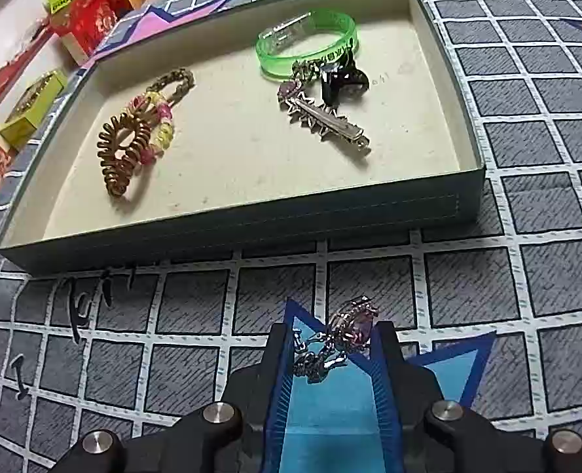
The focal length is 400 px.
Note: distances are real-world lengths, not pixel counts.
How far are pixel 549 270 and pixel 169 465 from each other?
0.158 m

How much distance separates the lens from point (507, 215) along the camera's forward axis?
16.4cm

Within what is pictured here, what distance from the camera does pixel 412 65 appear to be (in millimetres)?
236

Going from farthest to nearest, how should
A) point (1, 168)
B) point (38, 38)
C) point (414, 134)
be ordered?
point (38, 38)
point (1, 168)
point (414, 134)

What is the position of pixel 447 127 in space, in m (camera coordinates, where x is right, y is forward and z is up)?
(0.083, 0.200, 0.059)

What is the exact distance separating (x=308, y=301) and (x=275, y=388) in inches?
3.29

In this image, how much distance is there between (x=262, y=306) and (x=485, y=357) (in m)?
0.098

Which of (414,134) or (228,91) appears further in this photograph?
(228,91)

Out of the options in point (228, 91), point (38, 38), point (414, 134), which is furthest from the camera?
point (38, 38)

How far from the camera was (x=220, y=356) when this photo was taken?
0.172 m

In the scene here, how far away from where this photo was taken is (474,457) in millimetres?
61

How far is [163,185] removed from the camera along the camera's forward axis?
0.240 meters

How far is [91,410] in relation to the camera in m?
0.176

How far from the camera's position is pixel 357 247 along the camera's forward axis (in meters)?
0.181

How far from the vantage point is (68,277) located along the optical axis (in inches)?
9.08

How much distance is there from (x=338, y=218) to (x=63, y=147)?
0.827 ft

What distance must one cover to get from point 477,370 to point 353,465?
0.060m

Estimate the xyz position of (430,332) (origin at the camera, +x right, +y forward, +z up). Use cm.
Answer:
(5.5, 15.0, -3.8)

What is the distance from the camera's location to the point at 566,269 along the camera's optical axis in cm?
14.2

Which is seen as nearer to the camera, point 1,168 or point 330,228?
point 330,228

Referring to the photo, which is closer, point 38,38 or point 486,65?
point 486,65

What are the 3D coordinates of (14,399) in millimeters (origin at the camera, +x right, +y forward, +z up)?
(-177, 195, -101)

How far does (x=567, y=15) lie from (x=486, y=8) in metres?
0.070
